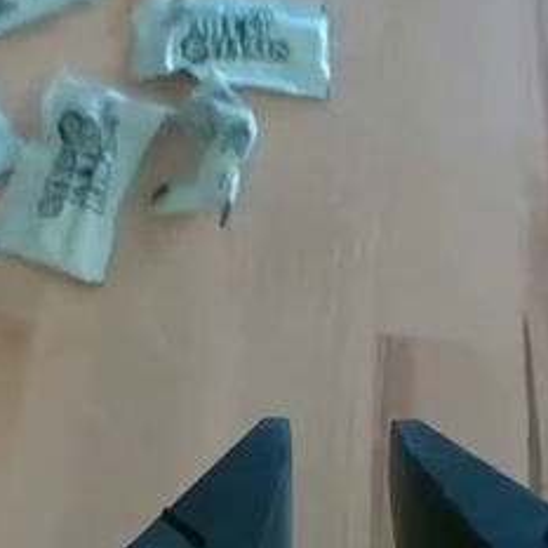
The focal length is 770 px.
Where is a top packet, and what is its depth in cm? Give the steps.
Location: (234, 31)
Endpoints: (133, 28), (327, 49)
Span in the image = √((327 − 133)² + (49 − 28)²) = 195 px
True span ≈ 5.9 cm
Depth = focal length × true span / span in the image = 770 × 5.9 / 195 = 23.3 cm
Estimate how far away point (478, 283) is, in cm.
22.0
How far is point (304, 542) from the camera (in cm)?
18.3
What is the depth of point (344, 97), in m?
0.23
